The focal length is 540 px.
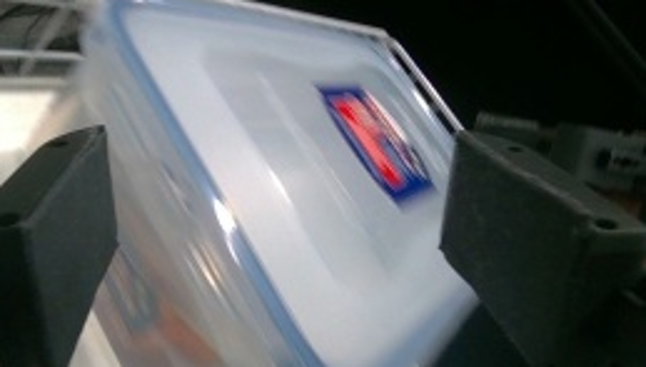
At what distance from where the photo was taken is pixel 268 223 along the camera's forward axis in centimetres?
12.1

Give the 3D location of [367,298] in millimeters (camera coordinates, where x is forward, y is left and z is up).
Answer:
(139, -11, -29)

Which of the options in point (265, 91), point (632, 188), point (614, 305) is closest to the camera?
point (614, 305)

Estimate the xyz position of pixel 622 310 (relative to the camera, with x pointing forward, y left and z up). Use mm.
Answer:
(73, -37, -16)

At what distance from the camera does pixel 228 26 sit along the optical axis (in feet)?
0.57

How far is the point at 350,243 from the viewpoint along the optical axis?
150 mm

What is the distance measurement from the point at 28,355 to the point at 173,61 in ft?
0.28

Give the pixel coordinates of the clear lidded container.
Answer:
(265,218)

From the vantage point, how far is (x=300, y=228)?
131 millimetres

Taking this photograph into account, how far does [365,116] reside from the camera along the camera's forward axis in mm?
215

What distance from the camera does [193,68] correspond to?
140 mm

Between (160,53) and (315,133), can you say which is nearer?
(160,53)

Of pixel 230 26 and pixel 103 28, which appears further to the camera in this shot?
pixel 230 26

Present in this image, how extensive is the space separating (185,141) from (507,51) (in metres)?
1.14

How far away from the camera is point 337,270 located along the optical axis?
0.14m

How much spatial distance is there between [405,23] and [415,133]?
3.497 feet

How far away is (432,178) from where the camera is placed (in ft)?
0.77

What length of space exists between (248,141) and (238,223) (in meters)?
0.03
